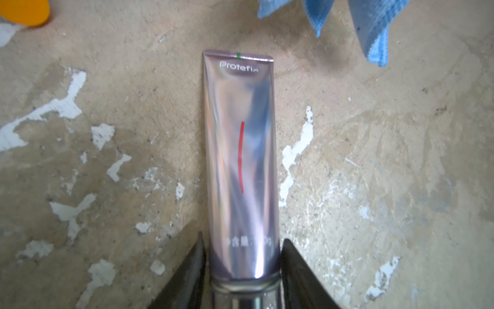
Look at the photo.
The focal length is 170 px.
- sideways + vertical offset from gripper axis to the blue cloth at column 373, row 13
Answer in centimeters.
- In the tool frame, pointing the fingers straight at the blue cloth at column 373, row 13 calls for a shift of 7.5cm to the right and 11.0cm up.
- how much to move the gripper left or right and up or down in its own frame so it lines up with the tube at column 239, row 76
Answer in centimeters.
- In the gripper's frame, pointing the fingers straight at the tube at column 239, row 76 calls for a shift of 0.4cm to the left and 7.8cm up.
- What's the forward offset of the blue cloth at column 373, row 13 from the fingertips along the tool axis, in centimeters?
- The gripper's remaining advance to be level with the blue cloth at column 373, row 13 is 6.2cm.
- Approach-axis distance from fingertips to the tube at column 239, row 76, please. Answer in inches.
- Moving straight along its axis, the tool tip reaches the level of the tube at column 239, row 76 after 2.5in.
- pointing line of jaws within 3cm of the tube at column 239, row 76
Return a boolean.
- False
